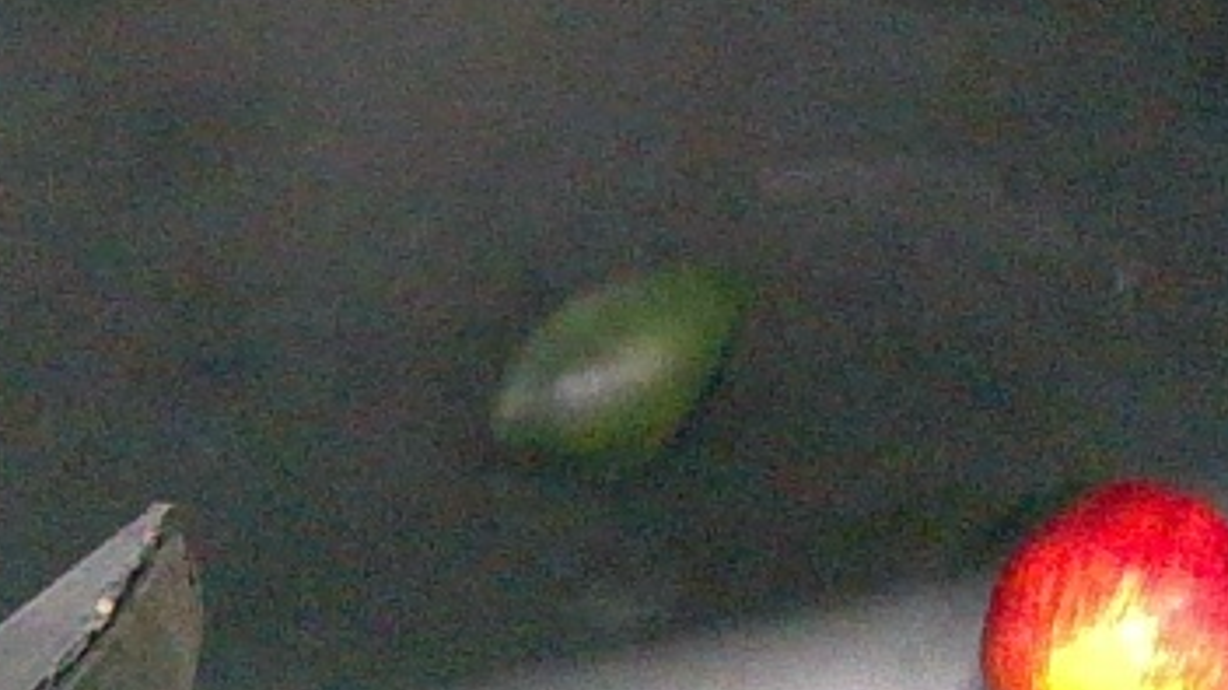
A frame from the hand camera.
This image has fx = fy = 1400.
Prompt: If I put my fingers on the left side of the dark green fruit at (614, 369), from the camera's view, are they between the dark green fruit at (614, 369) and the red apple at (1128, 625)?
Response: no

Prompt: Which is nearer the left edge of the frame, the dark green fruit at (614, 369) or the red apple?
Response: the dark green fruit

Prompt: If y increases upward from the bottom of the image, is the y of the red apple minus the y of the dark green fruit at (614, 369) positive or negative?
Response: negative

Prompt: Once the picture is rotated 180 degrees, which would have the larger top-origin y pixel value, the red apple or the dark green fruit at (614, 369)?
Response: the dark green fruit

